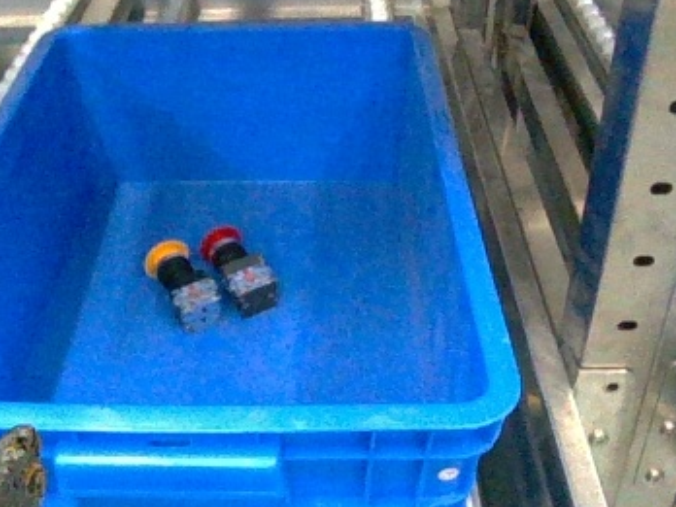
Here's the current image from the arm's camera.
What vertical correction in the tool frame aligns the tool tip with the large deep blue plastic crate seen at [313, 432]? down: 164 millimeters
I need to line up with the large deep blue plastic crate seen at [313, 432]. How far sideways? left: 6 millimeters
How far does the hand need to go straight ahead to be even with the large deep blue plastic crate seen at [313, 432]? 192 millimeters
